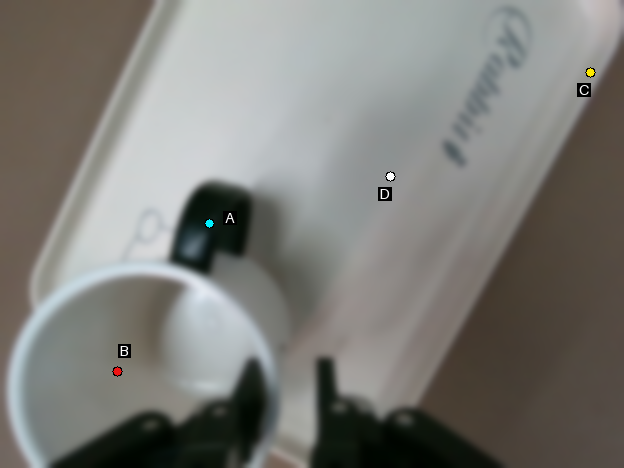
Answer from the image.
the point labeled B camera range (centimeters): 18.1
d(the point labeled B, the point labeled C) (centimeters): 29.0
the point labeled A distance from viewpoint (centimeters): 14.0
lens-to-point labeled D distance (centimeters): 21.1
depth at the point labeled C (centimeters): 20.2
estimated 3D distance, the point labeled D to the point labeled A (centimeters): 11.2
